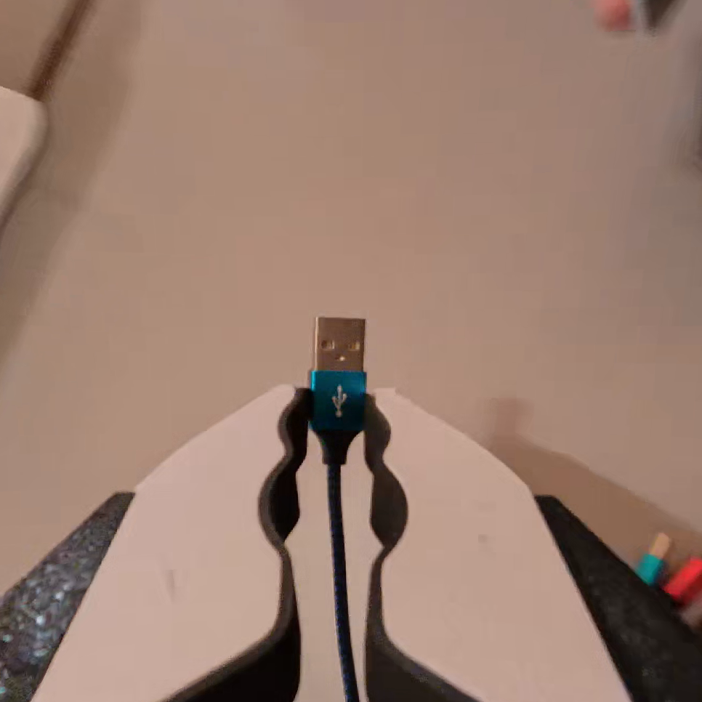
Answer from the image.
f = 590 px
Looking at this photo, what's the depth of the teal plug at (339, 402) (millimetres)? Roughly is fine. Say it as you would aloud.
one hundred thirty-four millimetres
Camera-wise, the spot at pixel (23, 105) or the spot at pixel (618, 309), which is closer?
the spot at pixel (618, 309)
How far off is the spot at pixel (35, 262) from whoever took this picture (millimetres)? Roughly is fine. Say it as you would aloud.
three hundred thirty-six millimetres
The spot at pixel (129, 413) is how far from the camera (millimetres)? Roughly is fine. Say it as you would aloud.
two hundred seventy-two millimetres
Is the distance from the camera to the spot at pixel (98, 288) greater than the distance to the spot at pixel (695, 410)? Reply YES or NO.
YES
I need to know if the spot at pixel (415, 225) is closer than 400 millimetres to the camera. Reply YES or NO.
YES
